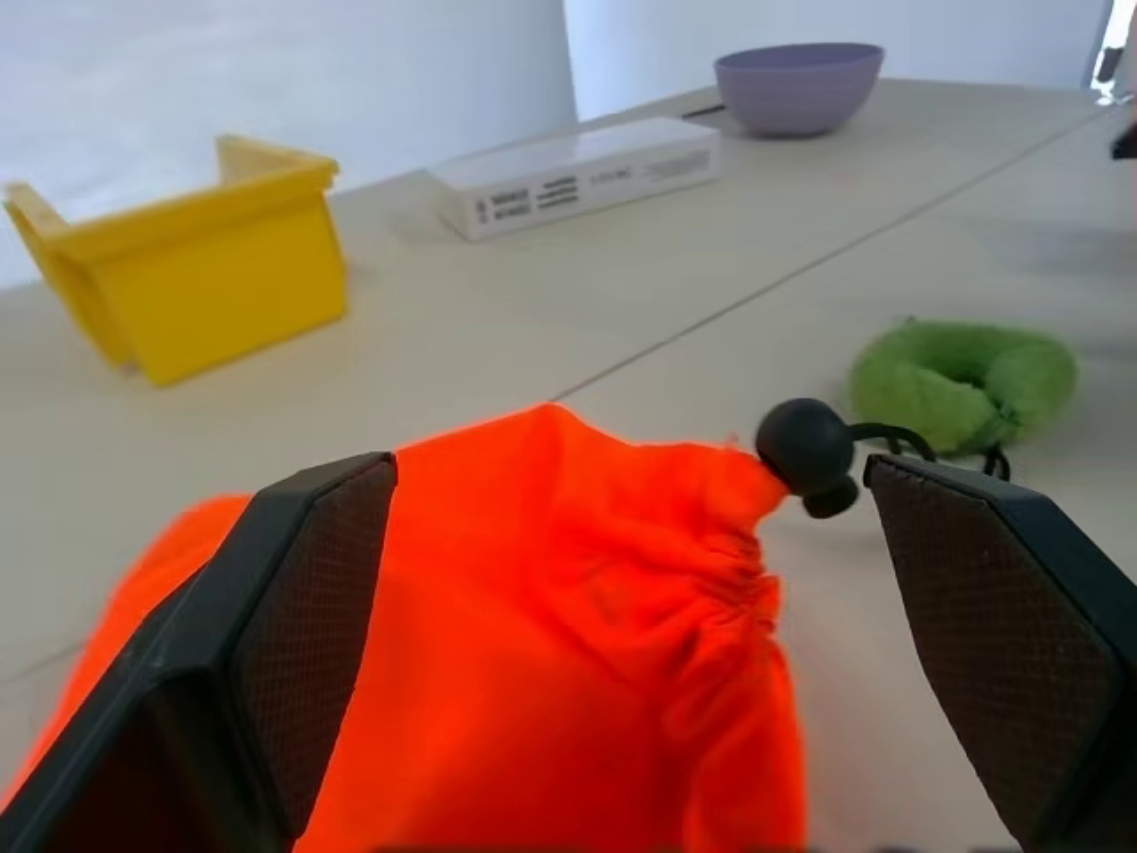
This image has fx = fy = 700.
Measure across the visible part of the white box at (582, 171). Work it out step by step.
Physical size ≈ 20.1 cm
Edge pixels: (441, 207), (720, 137)
Apparent size = √((720 − 441)² + (207 − 137)²) = 288 px
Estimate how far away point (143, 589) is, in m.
0.168
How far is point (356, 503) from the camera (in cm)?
8.8
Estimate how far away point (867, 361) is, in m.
0.230
